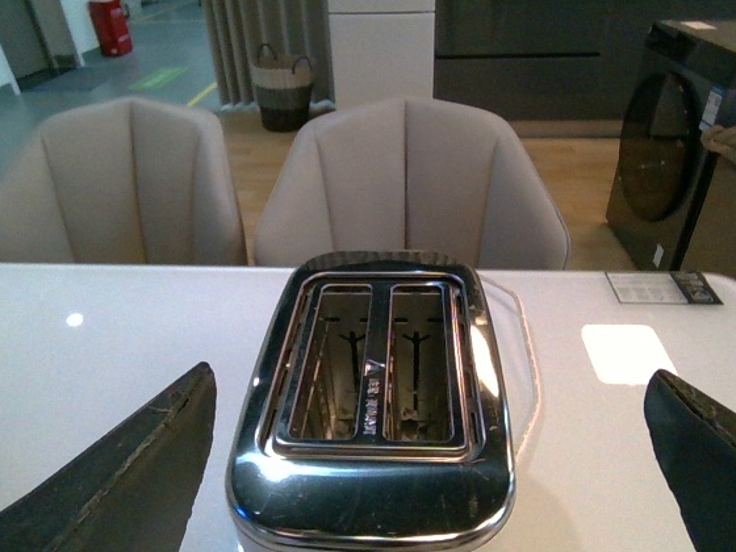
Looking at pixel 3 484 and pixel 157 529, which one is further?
pixel 3 484

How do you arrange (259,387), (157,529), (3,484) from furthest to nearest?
(3,484), (259,387), (157,529)

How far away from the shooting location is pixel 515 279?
74.5cm

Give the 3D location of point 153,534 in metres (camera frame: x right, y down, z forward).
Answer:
(-0.033, 0.039, 0.081)

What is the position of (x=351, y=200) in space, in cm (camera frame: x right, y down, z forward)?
(-2.8, -13.1, 90.4)

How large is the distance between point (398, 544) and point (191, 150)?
32.69 inches

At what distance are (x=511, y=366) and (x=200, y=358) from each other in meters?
0.366

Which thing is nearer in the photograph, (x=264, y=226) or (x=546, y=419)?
(x=546, y=419)

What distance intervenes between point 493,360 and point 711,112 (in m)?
1.643

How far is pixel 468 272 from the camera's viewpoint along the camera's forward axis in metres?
0.411

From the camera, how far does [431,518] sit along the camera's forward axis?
25.0 centimetres

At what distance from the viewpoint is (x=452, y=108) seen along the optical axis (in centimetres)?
88.7

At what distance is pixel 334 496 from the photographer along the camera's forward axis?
26.1cm

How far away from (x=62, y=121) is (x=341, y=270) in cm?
79.6

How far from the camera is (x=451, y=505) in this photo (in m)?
0.254

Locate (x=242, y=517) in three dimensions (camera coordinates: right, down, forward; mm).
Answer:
(-61, 118, 258)

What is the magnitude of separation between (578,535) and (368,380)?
0.840 ft

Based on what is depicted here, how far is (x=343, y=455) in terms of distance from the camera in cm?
27.8

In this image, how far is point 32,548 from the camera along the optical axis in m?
0.061

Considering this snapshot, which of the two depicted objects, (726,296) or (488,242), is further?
(488,242)

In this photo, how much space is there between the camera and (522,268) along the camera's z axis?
2.804ft

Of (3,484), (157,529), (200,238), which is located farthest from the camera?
(200,238)

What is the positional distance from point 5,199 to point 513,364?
0.889 metres
